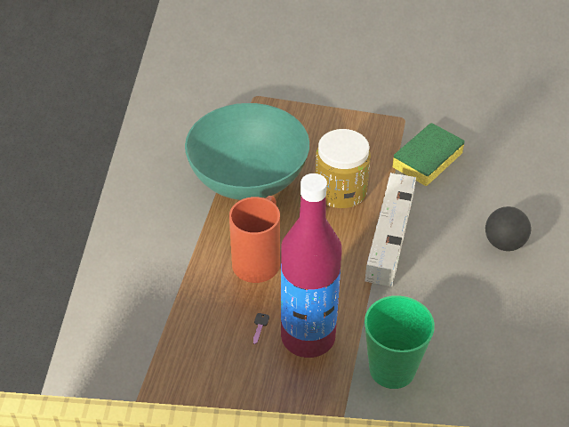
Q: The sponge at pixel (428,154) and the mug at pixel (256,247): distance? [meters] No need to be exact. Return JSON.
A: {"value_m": 0.4}
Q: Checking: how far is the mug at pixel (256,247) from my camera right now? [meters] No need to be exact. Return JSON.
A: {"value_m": 1.3}
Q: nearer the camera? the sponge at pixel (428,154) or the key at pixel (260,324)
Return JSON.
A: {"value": "key"}
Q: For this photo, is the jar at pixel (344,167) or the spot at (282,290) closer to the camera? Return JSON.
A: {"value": "spot at (282,290)"}
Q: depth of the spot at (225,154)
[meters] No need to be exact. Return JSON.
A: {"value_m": 1.5}
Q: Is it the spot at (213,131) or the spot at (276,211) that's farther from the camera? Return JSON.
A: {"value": "spot at (213,131)"}
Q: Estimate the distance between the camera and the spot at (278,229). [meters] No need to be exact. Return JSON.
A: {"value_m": 1.3}
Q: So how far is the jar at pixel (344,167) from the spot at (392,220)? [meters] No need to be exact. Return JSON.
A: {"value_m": 0.1}
